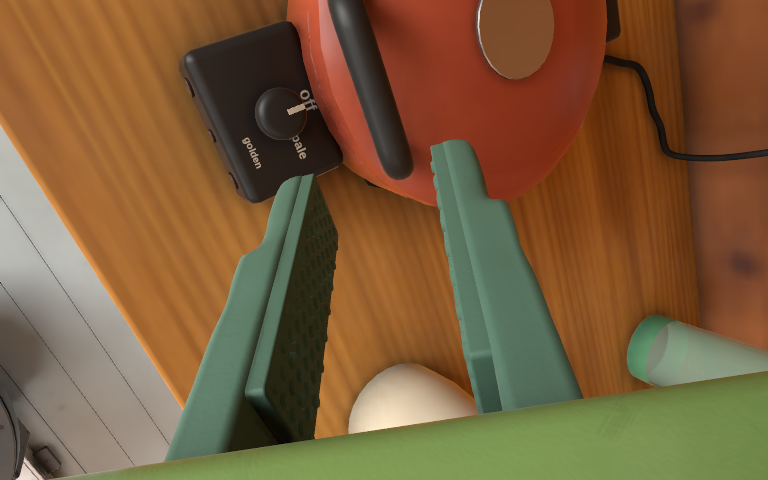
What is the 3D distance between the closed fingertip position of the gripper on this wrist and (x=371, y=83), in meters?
0.06

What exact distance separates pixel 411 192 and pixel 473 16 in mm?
91

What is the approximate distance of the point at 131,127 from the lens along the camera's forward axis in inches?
9.70

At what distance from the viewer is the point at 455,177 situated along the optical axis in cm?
10.8

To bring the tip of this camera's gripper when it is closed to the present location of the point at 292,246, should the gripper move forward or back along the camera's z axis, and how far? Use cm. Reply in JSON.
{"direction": "back", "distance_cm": 4.1}

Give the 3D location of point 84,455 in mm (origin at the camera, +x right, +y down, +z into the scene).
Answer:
(-677, 487, 1090)

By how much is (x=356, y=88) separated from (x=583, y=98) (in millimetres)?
165

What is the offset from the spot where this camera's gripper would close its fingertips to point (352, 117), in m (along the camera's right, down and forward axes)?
(-0.014, -0.038, 0.088)

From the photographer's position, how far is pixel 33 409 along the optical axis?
1022mm

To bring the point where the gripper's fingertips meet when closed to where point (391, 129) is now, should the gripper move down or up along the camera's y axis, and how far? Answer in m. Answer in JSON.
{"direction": "up", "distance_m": 0.023}

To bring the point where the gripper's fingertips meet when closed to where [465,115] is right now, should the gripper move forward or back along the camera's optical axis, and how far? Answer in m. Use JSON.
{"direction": "forward", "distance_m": 0.100}

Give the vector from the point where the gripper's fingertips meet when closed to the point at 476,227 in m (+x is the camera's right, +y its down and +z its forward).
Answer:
(0.018, 0.018, -0.054)

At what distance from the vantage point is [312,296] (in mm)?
107

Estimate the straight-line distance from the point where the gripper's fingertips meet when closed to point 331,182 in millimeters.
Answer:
165

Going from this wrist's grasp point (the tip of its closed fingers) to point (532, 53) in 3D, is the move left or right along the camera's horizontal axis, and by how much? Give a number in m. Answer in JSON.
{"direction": "right", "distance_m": 0.078}

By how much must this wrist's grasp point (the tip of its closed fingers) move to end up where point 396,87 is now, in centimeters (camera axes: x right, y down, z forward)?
(0.7, -5.1, 8.1)

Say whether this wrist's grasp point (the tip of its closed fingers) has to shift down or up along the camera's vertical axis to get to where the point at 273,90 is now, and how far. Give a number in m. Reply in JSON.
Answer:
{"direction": "up", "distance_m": 0.048}

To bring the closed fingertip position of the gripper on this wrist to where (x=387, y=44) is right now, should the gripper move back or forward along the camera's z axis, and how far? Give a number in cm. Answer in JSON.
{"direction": "forward", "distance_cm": 7.4}

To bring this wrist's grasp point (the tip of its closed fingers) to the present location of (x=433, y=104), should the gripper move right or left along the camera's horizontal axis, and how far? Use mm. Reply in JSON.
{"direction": "right", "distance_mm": 25}

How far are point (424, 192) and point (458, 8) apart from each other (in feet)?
0.30
